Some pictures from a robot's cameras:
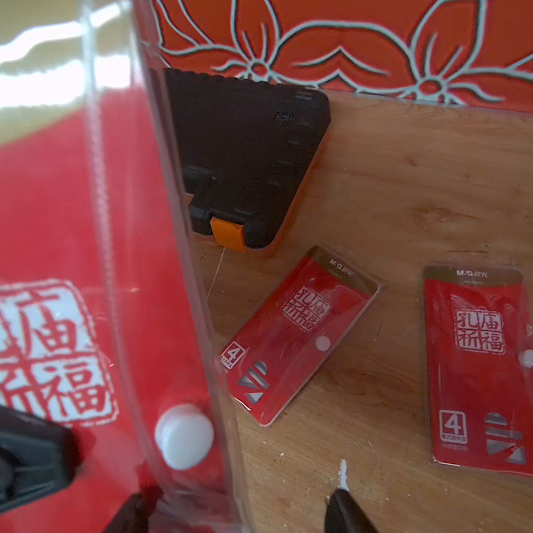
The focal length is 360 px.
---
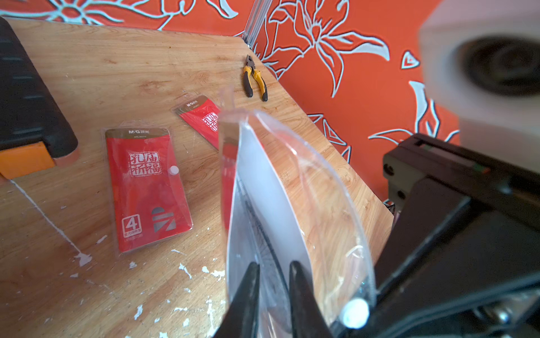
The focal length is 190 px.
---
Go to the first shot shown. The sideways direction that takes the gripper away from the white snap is right.
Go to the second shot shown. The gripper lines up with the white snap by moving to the right.
